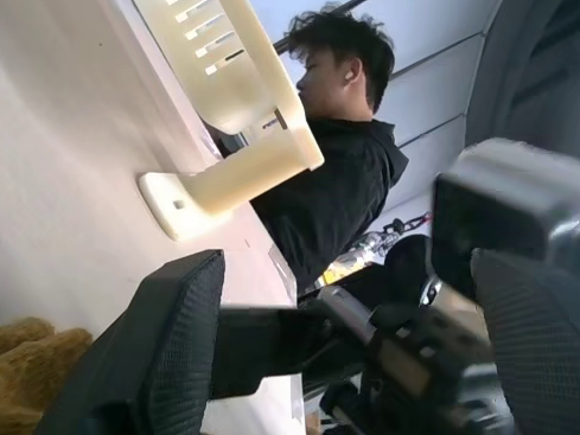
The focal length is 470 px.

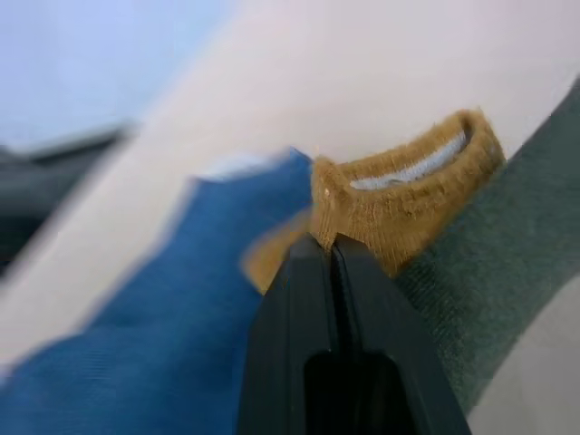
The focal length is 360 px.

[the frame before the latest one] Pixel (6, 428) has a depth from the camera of 3.2 inches.
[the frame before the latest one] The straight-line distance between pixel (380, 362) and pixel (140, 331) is 3.3 inches.
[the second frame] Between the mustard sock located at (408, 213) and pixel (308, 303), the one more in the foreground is pixel (308, 303).
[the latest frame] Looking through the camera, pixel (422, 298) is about 4.0 inches away.
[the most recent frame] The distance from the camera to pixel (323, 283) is 2.8 inches.
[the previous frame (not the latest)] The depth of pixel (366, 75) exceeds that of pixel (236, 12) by 30.2 inches.
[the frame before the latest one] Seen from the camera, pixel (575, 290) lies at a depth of 2.9 inches.
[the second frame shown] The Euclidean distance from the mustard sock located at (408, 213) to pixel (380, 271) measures 1.7 inches.
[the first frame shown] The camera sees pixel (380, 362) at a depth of 5.2 inches.
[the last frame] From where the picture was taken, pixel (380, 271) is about 3.0 inches away.
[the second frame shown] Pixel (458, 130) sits 5.2 inches from the camera.
